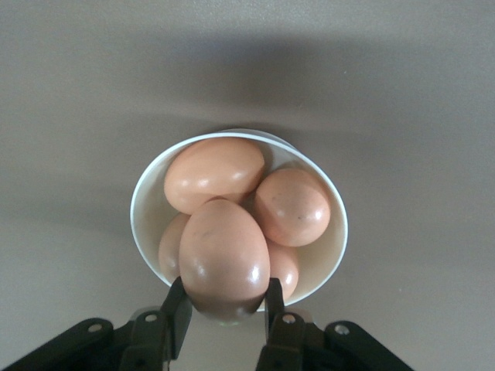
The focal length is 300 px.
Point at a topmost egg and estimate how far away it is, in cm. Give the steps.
Position in the image: (222, 168)
Opposite edges: (164, 184), (263, 161)
Apparent size = √((263 - 164)² + (184 - 161)²) = 102 px
True size ≈ 5.5 cm
Distance = focal length · true size / apparent size = 300 · 5.5 / 102 = 16.2 cm
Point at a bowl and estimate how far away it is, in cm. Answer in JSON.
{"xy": [151, 212], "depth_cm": 17.7}
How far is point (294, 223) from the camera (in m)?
0.15
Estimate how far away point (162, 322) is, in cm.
11.4
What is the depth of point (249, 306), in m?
0.13
